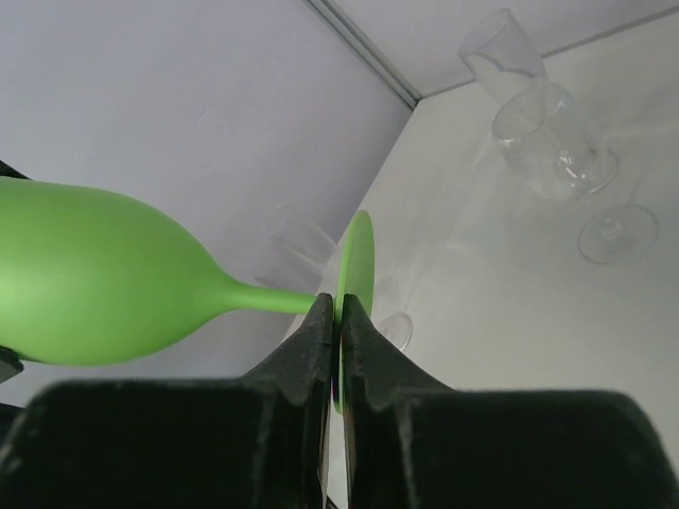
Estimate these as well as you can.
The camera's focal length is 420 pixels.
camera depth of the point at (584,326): 37.8 centimetres.
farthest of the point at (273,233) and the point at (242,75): The point at (242,75).
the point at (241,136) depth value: 77.5 centimetres.
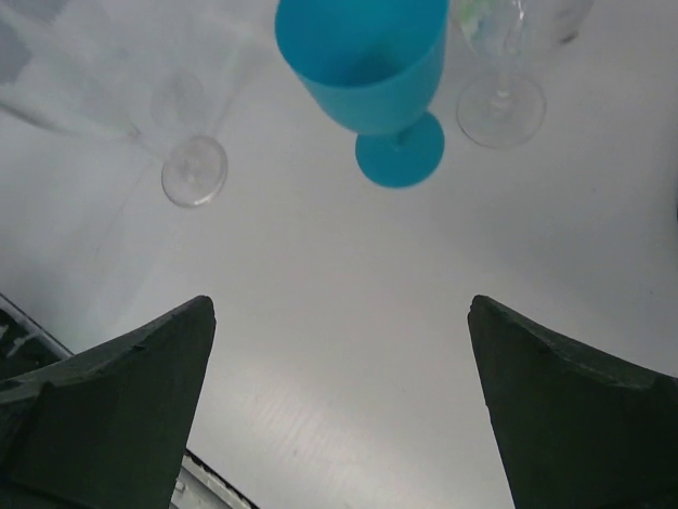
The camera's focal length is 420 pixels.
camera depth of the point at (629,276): 29.6 centimetres.
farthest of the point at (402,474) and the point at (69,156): The point at (69,156).
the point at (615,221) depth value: 30.5 centimetres.
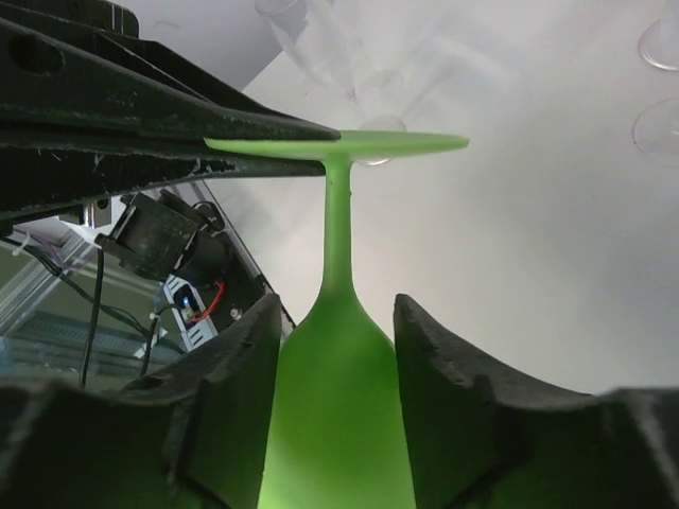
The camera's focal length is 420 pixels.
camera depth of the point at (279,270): 49.0 centimetres.
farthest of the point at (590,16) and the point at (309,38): The point at (590,16).
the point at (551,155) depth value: 40.0 centimetres.
